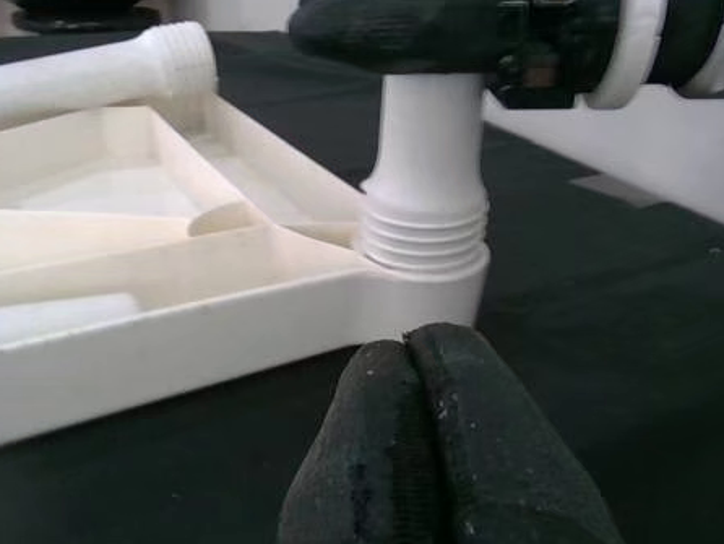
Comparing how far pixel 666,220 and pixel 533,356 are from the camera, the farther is pixel 666,220.
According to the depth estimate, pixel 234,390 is 10.1in from the camera.
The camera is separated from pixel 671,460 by 9.8in.
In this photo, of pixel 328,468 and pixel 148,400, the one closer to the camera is pixel 328,468.
